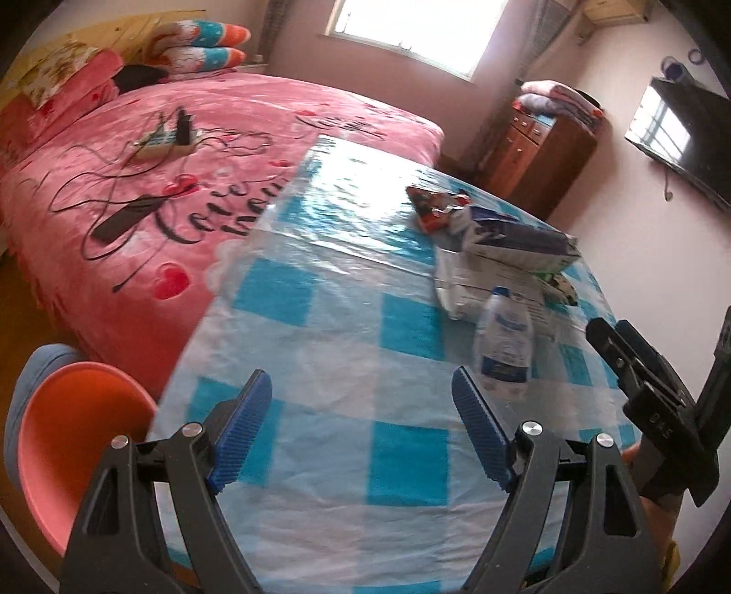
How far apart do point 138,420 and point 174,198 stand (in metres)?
0.371

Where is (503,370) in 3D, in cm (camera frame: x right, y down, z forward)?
(10.8, 5.4, 18.8)

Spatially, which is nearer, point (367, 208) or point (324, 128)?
point (367, 208)

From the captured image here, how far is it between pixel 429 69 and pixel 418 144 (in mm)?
1756

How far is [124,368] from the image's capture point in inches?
8.58

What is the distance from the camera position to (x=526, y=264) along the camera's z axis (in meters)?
0.273

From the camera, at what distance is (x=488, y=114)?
1.923 m

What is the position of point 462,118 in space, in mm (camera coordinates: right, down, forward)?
(914, -1635, 2029)

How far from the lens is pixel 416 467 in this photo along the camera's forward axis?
0.505 feet

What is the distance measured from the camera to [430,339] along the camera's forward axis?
22.4cm

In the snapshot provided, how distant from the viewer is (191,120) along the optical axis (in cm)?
44.9

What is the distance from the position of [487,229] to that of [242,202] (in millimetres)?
378

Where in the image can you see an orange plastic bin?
(78,453)

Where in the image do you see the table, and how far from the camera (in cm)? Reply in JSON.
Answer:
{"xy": [320, 366], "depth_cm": 18.3}

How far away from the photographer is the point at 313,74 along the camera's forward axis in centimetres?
201.8

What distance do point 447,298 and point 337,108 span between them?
3.555 ft

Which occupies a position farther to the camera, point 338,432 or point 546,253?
point 546,253

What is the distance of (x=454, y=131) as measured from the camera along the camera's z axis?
2144 mm

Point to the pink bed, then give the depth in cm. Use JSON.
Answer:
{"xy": [137, 183], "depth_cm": 39.1}

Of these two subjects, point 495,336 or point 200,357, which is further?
point 495,336
